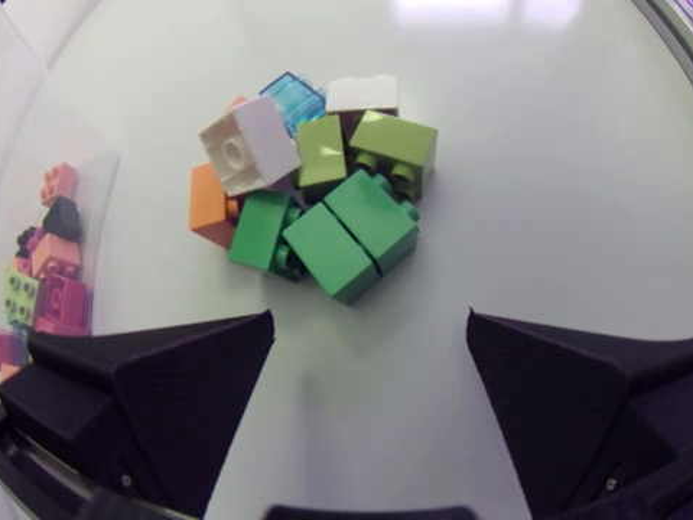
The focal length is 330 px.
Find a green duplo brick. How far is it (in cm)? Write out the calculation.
Position in the image: (377, 218)
Edges: (355, 236), (396, 202)
Apparent span = √((396 − 355)² + (236 − 202)²) = 53 px
Real span ≈ 1.9 cm
Distance from the camera = focal length × real span / apparent span = 330 × 1.9 / 53 = 11.8 cm
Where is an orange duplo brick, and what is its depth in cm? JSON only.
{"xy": [211, 202], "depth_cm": 12.9}
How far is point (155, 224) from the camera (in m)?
0.168
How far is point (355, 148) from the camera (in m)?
0.128
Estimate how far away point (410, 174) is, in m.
0.127
